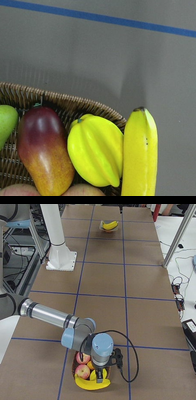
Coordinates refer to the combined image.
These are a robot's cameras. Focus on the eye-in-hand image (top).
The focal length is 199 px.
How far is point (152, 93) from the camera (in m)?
0.310
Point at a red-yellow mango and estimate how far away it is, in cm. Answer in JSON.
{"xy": [43, 151], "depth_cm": 23.1}
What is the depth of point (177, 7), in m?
0.304
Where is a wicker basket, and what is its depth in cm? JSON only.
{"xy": [54, 102], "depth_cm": 26.1}
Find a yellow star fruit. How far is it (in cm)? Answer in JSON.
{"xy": [95, 151], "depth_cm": 23.1}
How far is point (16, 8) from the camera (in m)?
0.285
